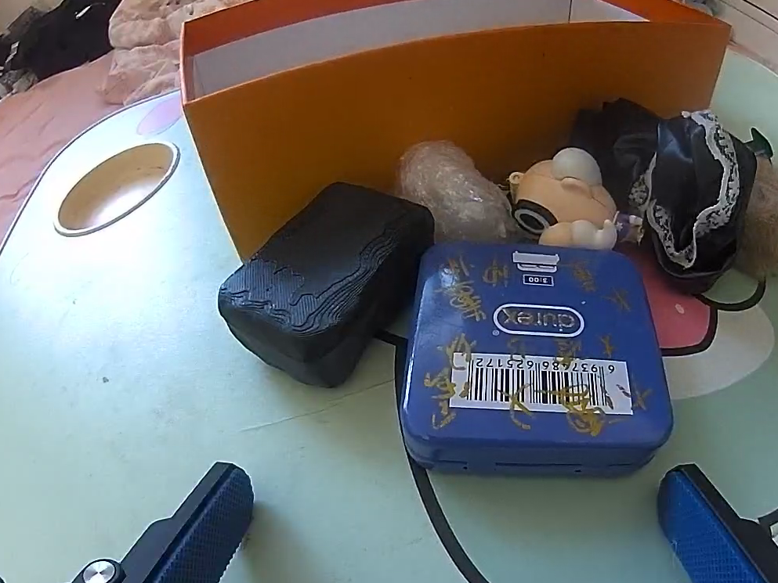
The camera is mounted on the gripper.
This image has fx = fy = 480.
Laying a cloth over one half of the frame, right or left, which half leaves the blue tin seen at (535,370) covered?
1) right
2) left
1) right
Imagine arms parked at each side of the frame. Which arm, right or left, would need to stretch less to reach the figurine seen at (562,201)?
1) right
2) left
1) right
